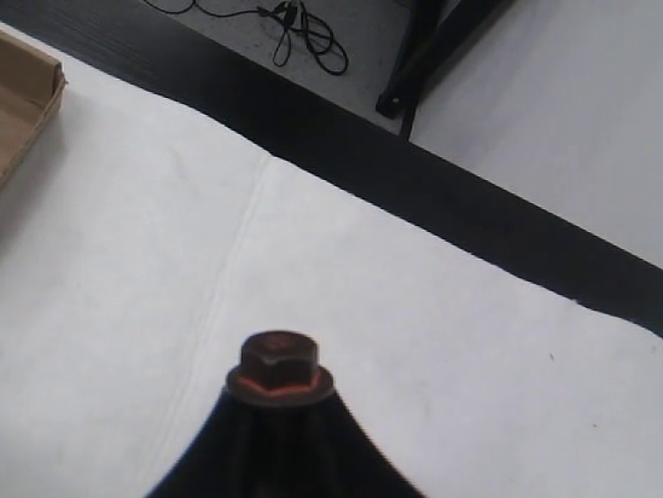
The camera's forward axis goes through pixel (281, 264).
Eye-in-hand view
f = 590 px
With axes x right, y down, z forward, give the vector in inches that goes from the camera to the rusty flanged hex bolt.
0.0, 0.7, 4.2

